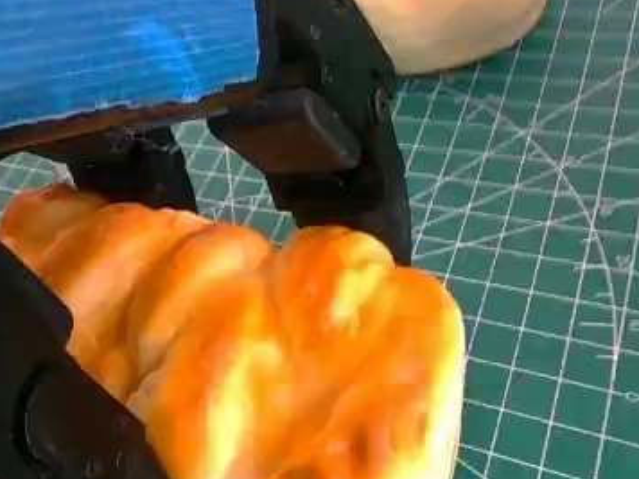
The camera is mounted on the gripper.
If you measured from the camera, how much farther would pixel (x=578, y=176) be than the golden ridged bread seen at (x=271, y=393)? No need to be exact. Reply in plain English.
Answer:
About 66mm further away.
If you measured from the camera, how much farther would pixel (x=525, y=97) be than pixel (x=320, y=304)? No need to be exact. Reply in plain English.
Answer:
About 81mm further away.
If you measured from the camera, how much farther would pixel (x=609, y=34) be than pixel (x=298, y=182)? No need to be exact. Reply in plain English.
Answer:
About 69mm further away.
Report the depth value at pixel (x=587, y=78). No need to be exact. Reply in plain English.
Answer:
Somewhere near 198mm.
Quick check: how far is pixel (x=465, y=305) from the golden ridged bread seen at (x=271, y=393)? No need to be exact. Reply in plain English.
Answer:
Looks like 68mm.
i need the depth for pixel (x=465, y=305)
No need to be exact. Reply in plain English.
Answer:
Depth: 168mm.
